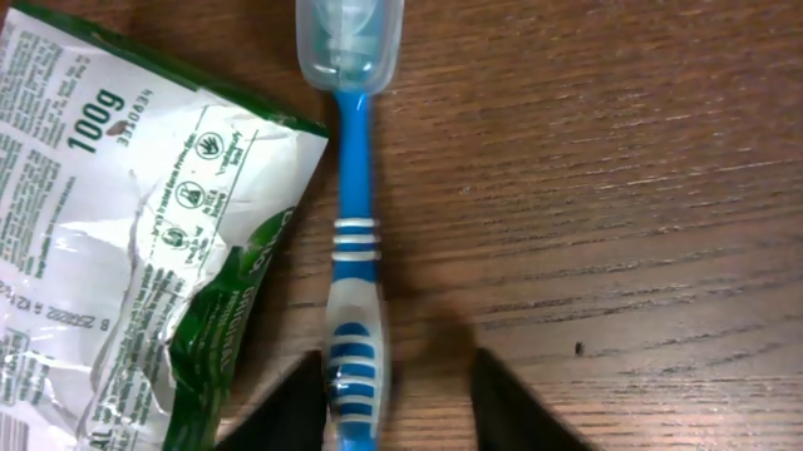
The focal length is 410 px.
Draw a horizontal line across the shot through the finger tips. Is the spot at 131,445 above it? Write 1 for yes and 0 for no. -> 0
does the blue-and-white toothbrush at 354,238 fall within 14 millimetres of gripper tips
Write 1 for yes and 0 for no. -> 0
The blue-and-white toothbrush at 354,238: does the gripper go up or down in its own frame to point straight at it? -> up
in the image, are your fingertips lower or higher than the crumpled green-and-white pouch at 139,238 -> lower
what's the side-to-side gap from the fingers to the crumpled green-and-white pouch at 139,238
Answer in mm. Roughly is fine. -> left by 43 millimetres
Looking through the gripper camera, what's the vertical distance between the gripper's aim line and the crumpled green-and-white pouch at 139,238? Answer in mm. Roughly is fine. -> up by 41 millimetres
